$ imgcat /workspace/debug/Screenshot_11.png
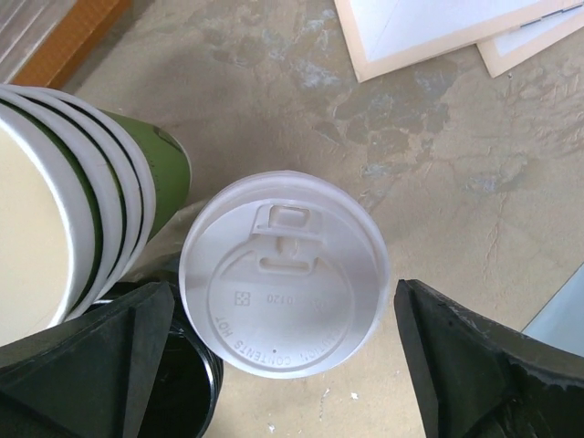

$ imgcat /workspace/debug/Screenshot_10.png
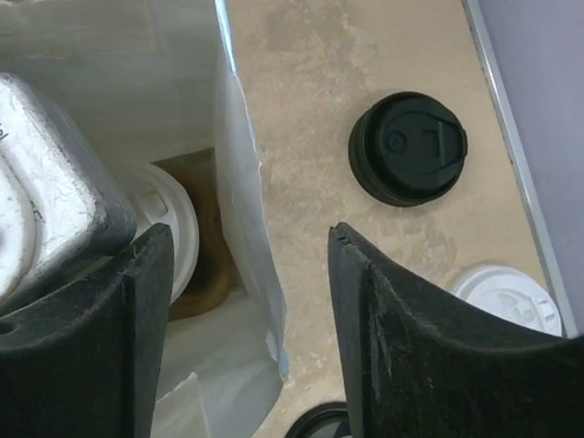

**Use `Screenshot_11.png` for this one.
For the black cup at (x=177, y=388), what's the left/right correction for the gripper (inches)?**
left 2.0in

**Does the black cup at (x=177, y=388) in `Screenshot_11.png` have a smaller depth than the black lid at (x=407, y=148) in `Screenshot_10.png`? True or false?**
true

